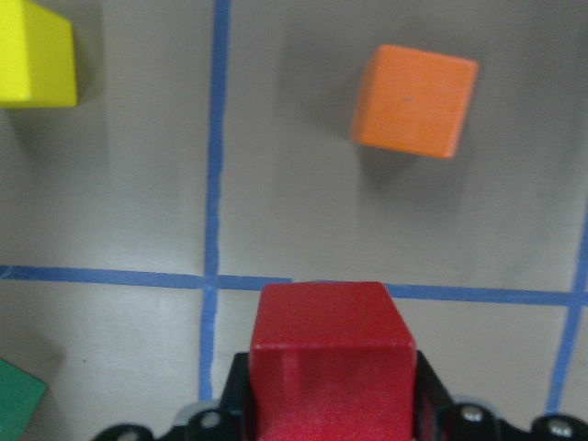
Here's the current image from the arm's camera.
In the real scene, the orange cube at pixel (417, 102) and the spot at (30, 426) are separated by 35 cm, point to point.
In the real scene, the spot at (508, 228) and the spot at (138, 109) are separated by 25 cm, point to point.
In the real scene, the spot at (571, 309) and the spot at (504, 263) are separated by 6 cm, point to point.
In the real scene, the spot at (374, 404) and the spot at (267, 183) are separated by 17 cm, point to point.
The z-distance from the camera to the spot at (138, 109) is 26 cm.
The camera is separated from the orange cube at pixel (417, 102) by 22 cm.
